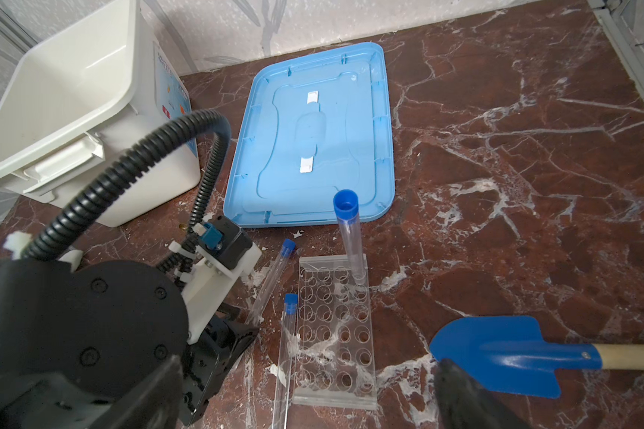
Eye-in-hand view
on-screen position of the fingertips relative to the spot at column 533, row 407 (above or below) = above
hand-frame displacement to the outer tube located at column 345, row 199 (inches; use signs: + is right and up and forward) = (1.1, 1.1, 3.5)
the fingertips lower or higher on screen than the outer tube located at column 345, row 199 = lower
